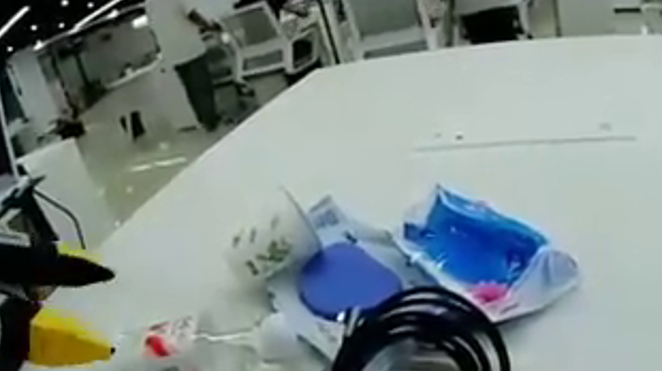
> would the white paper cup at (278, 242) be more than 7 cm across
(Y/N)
N
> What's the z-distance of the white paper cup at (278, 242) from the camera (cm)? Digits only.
38.4
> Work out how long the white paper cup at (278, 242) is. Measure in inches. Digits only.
3.1
